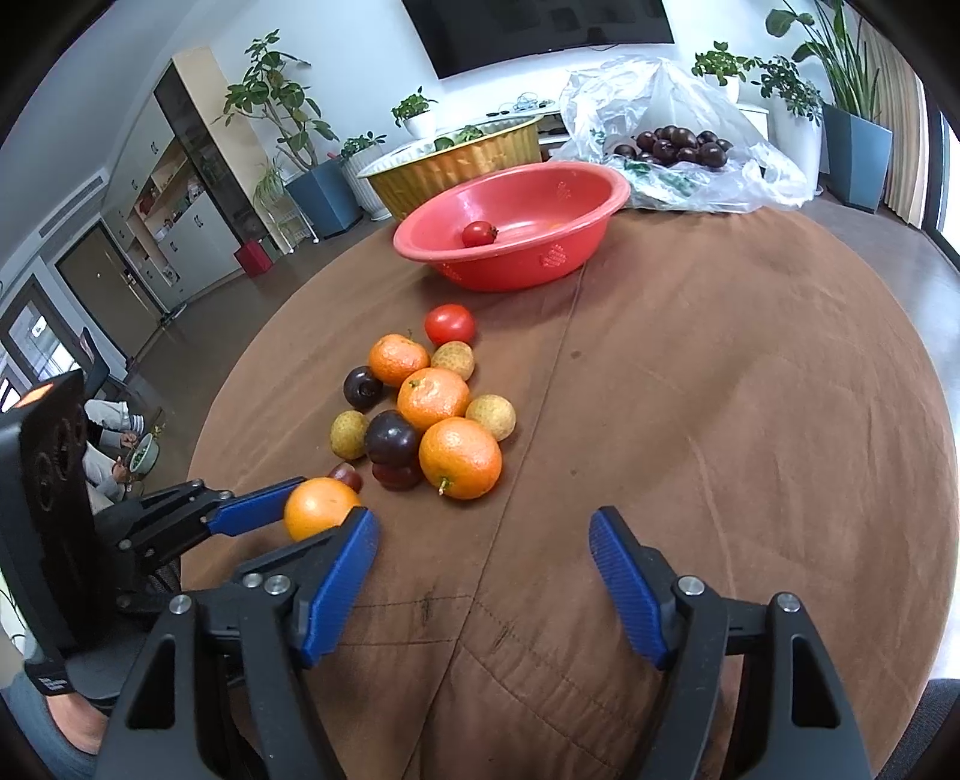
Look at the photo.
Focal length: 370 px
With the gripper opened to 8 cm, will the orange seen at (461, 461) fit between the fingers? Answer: yes
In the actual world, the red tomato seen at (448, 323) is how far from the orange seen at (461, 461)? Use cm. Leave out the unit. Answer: 10.8
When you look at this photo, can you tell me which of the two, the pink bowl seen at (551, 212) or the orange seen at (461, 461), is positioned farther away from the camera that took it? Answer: pink bowl
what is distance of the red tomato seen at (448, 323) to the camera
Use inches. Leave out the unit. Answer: 8.9
